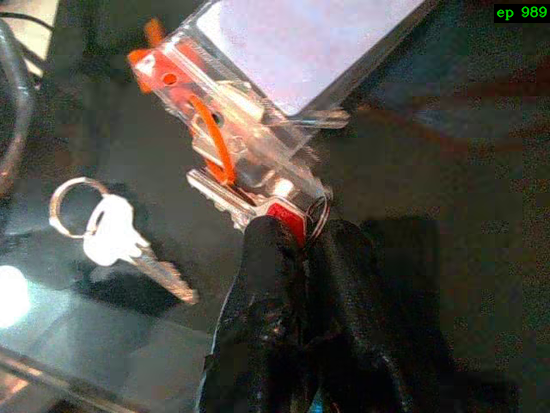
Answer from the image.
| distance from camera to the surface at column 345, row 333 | 6.0 cm |
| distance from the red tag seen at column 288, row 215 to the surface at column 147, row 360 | 9.1 cm |
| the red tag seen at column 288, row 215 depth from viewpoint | 10.3 cm |
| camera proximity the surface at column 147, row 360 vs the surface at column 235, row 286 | The surface at column 235, row 286 |
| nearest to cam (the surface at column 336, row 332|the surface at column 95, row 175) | The surface at column 336, row 332 |
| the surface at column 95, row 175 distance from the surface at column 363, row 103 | 10.8 cm |
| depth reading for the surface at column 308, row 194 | 10.7 cm |
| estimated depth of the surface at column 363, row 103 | 11.0 cm |
